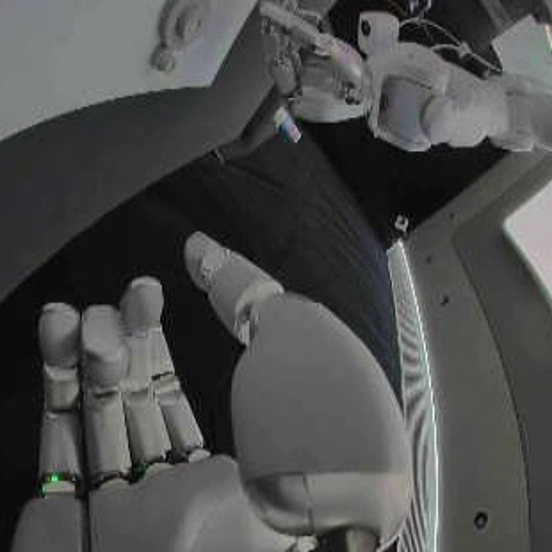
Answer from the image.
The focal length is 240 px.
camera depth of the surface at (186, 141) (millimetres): 392
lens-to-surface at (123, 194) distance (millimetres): 304
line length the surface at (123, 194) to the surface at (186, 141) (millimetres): 146
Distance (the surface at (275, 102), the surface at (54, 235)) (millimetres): 892
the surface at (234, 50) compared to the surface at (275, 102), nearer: surface at (234, 50)
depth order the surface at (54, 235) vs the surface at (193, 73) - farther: surface at (193, 73)
